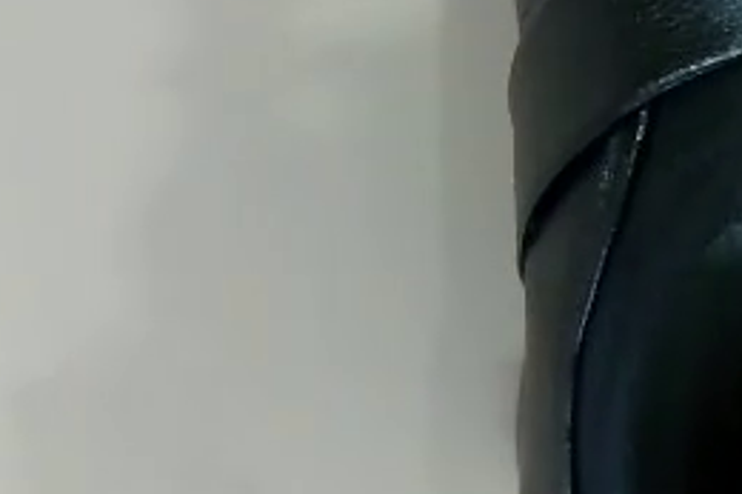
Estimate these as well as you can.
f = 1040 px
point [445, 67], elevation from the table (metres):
0.000
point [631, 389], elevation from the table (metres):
0.086
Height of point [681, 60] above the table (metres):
0.089
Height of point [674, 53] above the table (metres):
0.088
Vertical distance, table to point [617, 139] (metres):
0.084
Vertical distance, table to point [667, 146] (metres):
0.090
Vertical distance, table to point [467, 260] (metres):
0.000
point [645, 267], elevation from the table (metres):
0.090
